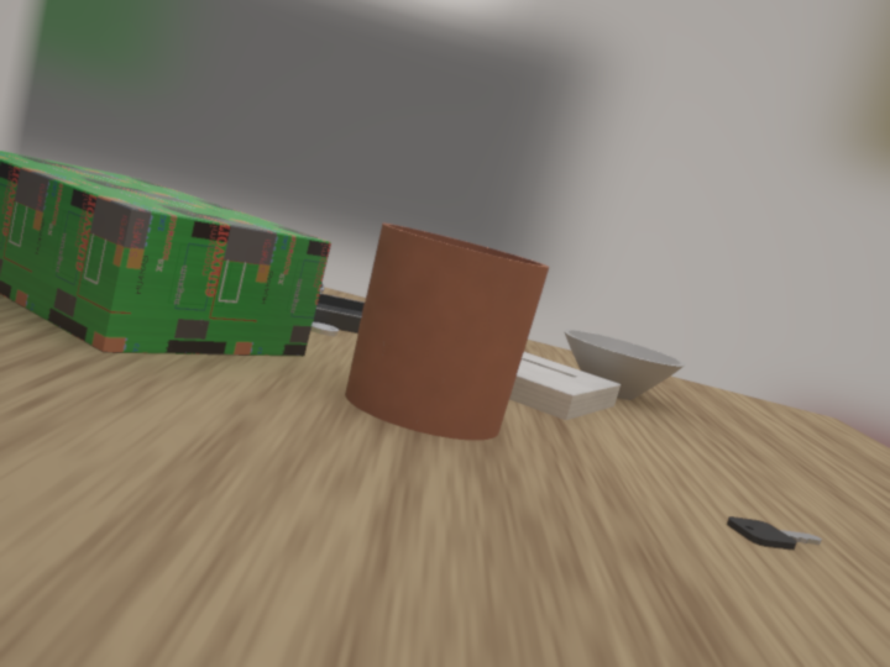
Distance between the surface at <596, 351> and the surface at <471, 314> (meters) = 0.241
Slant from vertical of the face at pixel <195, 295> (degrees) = 0
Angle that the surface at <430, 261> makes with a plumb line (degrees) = 1
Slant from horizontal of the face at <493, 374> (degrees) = 88
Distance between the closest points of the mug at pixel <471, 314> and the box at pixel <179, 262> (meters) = 0.051
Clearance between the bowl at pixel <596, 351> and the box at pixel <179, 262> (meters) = 0.215
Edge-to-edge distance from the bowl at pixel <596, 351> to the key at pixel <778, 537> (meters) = 0.222
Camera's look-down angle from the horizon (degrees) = 8
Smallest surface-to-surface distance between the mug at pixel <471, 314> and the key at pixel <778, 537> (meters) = 0.117
